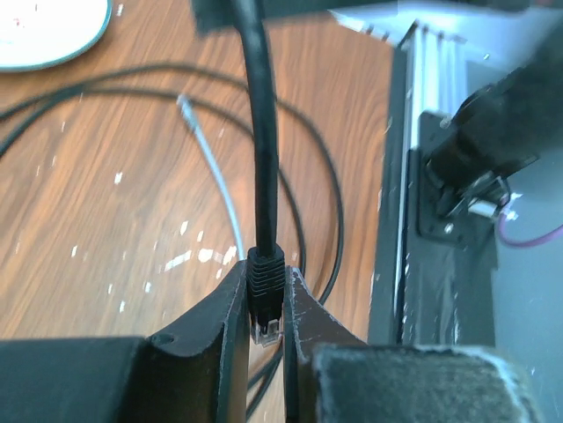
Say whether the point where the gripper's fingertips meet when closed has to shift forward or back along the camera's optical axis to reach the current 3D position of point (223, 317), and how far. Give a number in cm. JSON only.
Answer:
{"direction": "back", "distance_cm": 6.1}

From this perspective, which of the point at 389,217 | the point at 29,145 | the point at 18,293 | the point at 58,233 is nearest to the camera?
the point at 18,293

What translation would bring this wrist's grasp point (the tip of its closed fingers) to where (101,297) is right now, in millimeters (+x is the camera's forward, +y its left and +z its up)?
(149, 154, -48)

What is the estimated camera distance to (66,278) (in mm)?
296

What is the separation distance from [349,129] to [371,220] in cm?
13.1

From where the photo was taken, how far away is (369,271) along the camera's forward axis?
1.233 feet

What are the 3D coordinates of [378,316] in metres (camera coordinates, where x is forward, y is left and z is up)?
(0.361, -0.096, -0.108)

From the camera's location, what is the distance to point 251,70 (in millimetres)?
82

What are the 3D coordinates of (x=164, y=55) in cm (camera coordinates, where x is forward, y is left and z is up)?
(42.0, 15.2, 19.6)

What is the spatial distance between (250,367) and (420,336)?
7.15 inches

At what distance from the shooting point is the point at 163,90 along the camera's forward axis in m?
0.399

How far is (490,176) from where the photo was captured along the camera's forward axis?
0.382 meters

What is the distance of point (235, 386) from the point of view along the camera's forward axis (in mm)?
80

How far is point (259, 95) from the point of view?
8.4 cm

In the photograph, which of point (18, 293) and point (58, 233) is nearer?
point (18, 293)

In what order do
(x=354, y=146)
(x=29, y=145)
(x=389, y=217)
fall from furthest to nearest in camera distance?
(x=354, y=146)
(x=389, y=217)
(x=29, y=145)

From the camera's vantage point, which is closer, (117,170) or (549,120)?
(549,120)

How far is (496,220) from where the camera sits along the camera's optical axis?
0.445 metres

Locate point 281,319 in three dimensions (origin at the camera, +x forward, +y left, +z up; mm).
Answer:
(125, 2, -38)

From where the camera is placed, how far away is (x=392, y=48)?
54.7 centimetres

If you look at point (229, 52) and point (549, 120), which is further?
point (229, 52)

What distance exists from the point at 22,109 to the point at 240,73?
0.242m

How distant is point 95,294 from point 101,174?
0.120 metres

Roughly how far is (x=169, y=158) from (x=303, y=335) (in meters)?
0.331

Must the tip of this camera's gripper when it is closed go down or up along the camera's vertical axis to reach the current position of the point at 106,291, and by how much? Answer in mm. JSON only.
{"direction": "down", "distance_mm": 43}

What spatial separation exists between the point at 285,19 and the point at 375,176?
35.1 cm

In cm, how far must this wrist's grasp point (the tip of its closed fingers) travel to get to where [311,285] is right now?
21.2
